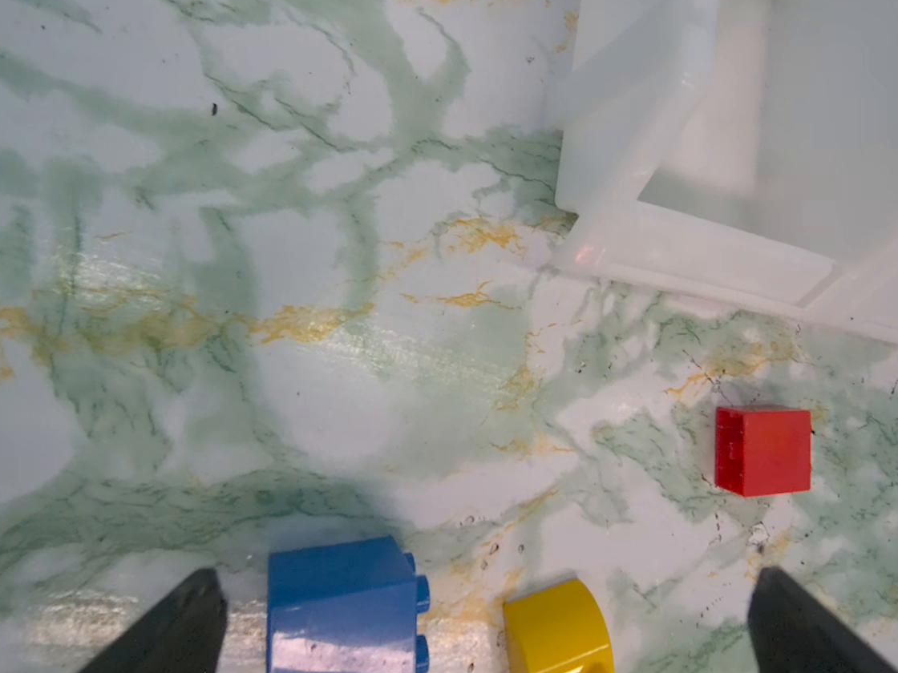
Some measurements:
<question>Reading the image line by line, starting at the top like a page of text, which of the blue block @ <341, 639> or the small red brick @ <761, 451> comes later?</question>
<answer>the blue block</answer>
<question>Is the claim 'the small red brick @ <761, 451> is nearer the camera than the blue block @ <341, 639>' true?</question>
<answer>no</answer>
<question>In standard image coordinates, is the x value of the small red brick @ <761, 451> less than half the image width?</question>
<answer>no</answer>
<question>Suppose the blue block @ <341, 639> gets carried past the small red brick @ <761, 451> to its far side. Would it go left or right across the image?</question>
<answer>right</answer>
